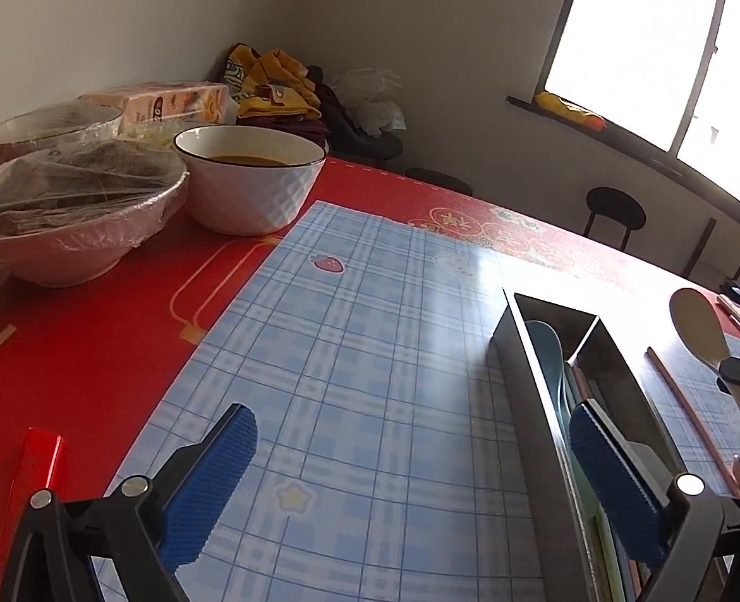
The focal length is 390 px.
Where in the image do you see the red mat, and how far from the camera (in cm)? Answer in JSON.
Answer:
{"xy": [98, 328], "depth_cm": 20.2}

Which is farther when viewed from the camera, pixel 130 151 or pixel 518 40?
pixel 518 40

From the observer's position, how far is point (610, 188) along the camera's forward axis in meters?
1.15

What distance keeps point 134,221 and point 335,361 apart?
6.11 inches

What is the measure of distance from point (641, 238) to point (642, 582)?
1520mm

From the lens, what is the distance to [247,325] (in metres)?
0.24

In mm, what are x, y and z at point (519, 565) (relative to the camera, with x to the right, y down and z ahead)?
(66, 125, 141)

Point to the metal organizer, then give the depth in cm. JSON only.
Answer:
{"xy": [540, 379], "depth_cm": 19.9}

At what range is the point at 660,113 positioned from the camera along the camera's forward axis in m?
1.11

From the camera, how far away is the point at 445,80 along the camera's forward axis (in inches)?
43.75

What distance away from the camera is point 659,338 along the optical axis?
362 mm

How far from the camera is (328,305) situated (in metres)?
0.28

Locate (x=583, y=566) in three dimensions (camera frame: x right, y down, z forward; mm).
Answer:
(80, 106, 109)

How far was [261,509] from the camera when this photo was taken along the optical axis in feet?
0.48

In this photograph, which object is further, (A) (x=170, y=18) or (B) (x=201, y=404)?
(A) (x=170, y=18)

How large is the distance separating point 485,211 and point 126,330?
0.51m

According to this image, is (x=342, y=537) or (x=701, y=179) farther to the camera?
(x=701, y=179)

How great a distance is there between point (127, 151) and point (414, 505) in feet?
1.02

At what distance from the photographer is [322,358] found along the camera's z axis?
23.5 cm
